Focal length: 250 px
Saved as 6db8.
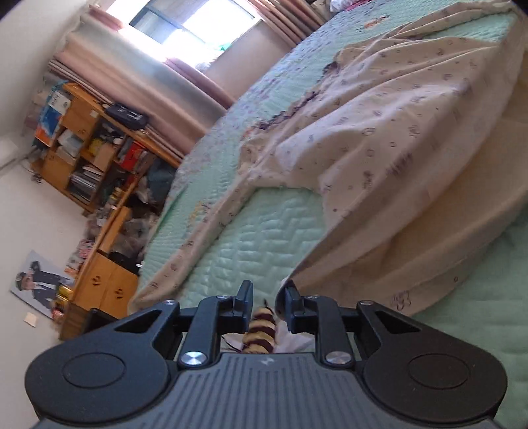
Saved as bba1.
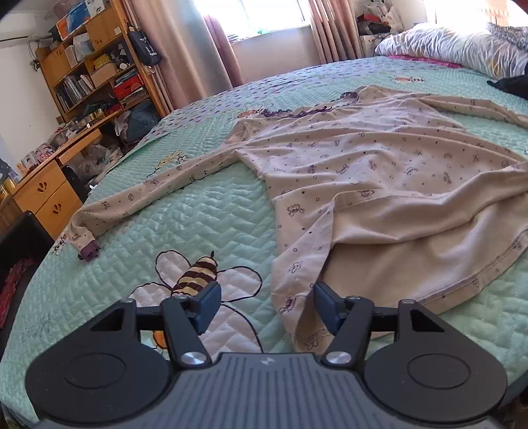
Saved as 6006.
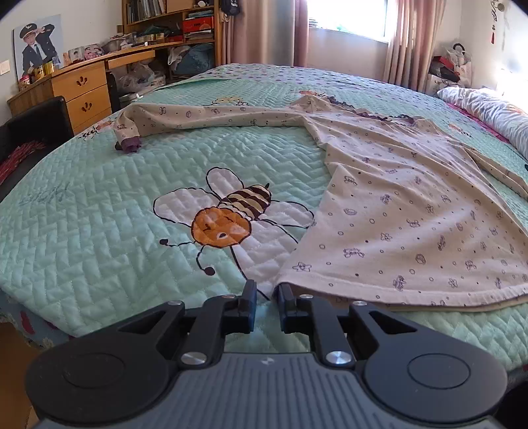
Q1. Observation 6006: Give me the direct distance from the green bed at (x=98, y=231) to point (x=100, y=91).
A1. About 138.0 cm.

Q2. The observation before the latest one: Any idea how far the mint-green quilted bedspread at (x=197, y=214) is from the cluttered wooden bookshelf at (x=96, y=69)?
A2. About 243.5 cm.

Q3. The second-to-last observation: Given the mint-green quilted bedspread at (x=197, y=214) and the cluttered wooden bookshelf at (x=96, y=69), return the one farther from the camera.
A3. The cluttered wooden bookshelf.

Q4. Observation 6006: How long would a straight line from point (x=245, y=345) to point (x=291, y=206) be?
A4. About 15.1 cm.

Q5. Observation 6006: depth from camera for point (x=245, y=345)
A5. About 14.9 cm.

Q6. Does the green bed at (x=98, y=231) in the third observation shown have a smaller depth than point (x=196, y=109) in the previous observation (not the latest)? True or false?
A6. True.

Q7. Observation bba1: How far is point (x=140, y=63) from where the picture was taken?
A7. About 159.2 cm.

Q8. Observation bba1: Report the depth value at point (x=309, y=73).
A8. About 120.7 cm.

